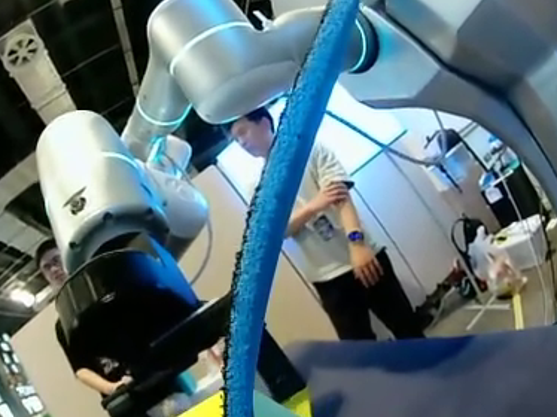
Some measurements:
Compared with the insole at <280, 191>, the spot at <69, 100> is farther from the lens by 13.7 feet.
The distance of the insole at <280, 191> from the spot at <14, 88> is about 19.3 feet.
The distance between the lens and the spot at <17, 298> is 16.2 feet.
